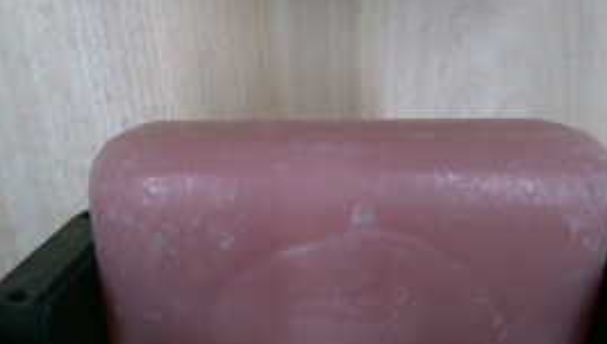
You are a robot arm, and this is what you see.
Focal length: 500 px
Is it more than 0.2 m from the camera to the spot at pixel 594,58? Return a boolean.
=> False
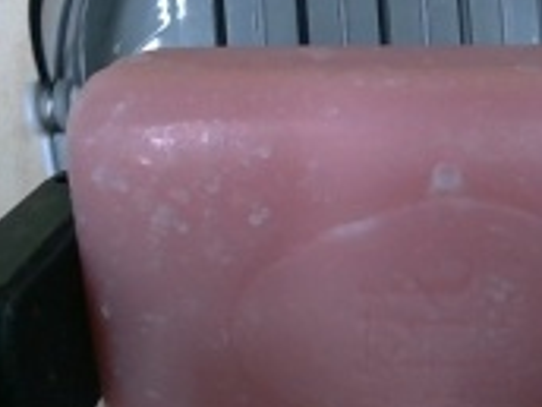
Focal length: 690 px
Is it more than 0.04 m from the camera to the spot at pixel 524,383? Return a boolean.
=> True
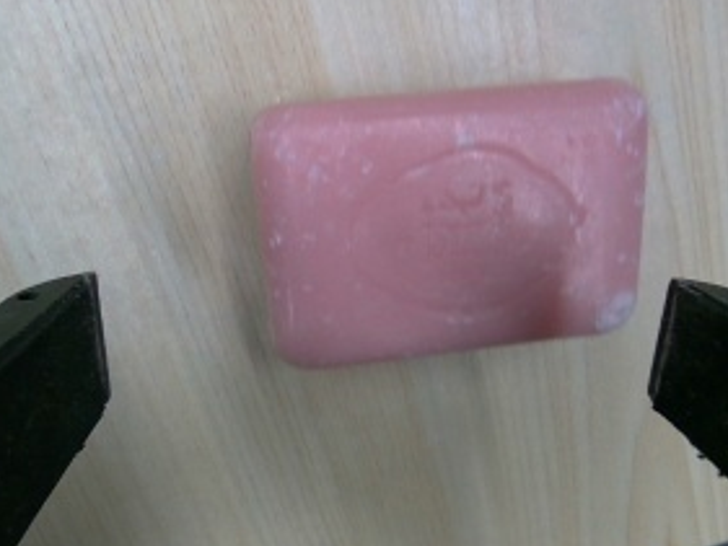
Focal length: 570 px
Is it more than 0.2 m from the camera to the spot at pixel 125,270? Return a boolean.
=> False
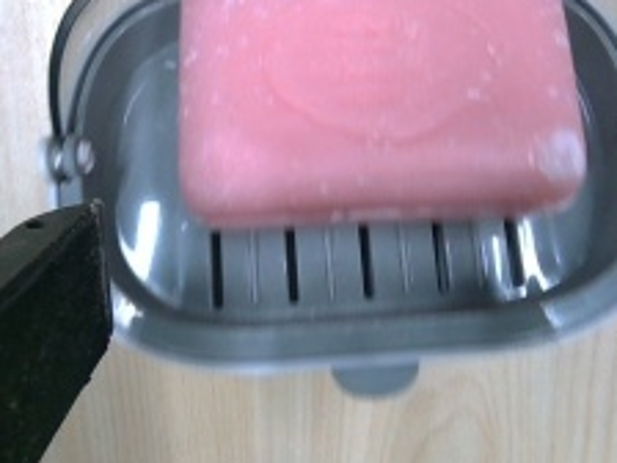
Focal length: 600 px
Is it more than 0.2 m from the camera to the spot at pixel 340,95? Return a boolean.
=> False
